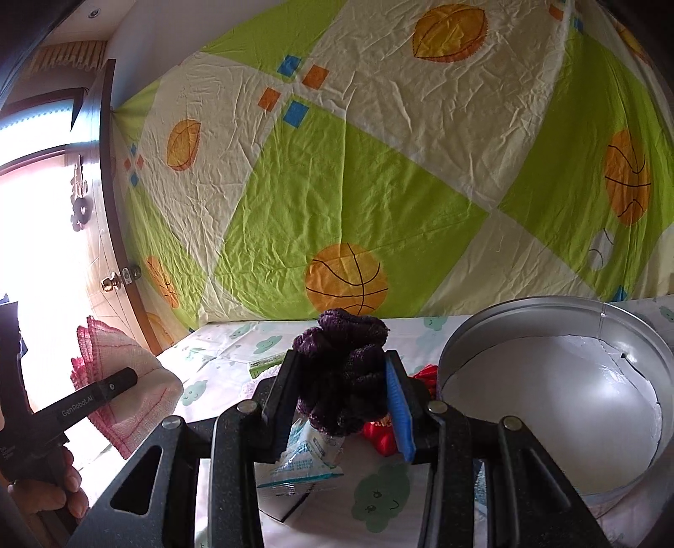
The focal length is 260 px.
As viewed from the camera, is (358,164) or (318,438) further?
(358,164)

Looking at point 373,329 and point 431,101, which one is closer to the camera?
point 373,329

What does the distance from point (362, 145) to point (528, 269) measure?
324 mm

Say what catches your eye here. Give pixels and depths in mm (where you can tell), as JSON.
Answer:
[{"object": "purple scrunchie", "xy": [343, 366], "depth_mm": 123}, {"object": "round tin", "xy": [560, 404]}]

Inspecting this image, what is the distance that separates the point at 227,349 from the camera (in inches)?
19.08

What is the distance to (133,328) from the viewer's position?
71.0 cm

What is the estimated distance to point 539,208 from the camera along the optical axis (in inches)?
11.45

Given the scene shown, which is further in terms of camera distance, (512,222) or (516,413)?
(512,222)

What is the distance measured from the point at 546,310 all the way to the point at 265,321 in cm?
53.9

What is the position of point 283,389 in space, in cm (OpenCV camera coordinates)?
(-2.1, 3.7, 8.9)

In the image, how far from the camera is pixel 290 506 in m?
0.15

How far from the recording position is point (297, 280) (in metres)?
0.46

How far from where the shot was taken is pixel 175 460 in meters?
0.05

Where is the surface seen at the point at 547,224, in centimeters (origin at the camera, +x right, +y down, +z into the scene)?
(32.2, -10.3, 29.6)

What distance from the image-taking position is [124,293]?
0.65 m

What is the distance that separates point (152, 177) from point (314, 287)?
540 millimetres

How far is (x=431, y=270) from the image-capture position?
38.9 centimetres

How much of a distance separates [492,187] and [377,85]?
0.22m
